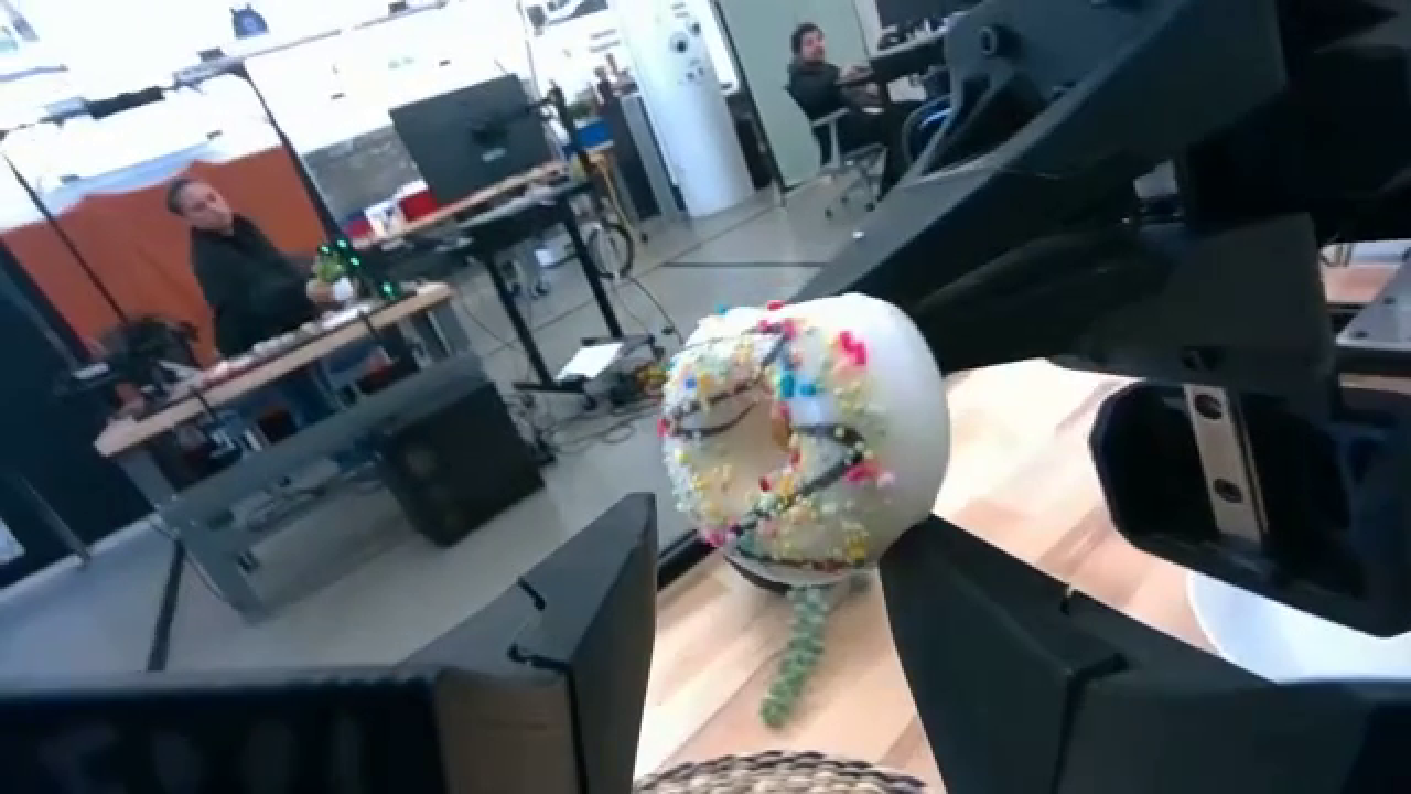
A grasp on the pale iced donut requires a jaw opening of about 4.0 cm.
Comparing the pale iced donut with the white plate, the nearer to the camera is the pale iced donut.
